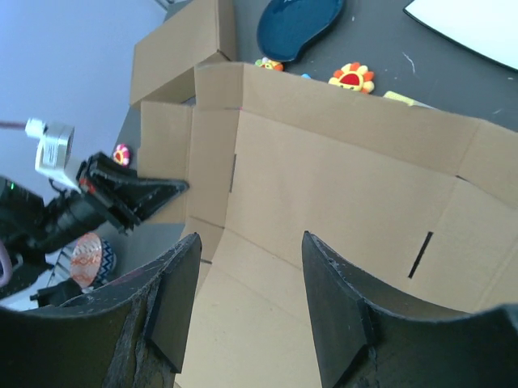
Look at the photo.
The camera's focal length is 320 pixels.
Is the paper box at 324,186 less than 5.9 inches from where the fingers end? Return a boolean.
false

